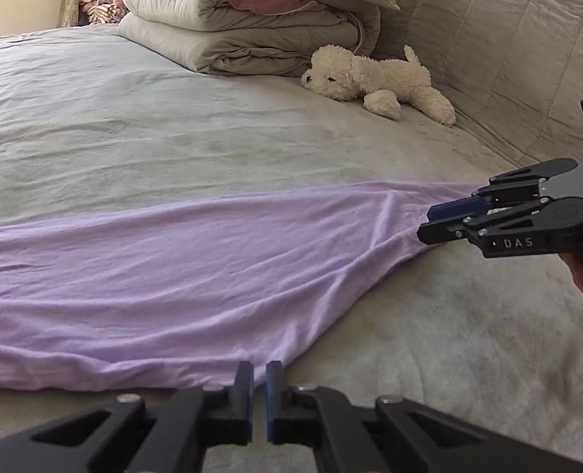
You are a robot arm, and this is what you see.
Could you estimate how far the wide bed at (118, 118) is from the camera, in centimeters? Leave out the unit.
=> 44.7
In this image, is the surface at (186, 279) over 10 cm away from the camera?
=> yes
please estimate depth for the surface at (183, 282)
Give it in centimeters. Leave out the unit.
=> 23.9
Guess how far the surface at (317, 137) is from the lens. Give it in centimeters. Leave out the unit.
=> 53.5
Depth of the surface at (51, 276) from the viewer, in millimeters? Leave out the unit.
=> 214
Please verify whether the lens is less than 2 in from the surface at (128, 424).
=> no
